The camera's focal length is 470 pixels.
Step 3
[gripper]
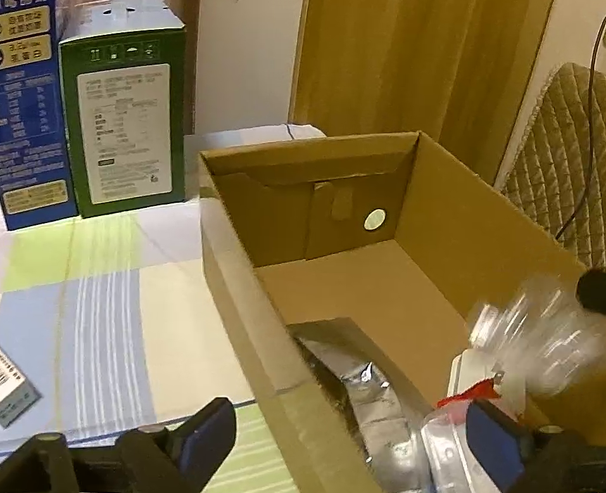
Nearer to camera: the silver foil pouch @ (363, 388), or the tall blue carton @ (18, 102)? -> the silver foil pouch
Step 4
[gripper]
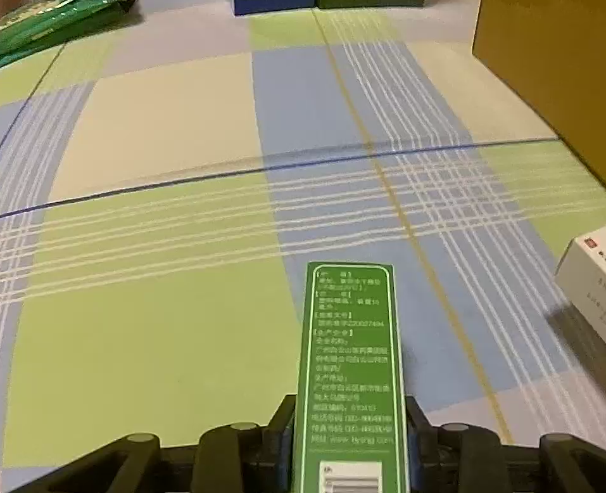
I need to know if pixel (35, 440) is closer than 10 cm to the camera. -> nope
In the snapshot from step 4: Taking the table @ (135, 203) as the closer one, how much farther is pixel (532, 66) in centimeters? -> 5.2 cm
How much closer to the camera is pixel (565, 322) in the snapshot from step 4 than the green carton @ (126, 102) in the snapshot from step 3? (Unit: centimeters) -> 23.2 cm
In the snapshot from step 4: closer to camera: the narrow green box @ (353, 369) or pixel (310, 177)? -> the narrow green box @ (353, 369)
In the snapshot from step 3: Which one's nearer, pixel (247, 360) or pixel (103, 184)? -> pixel (247, 360)
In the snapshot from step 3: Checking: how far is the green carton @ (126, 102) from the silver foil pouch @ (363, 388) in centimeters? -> 35.7 cm
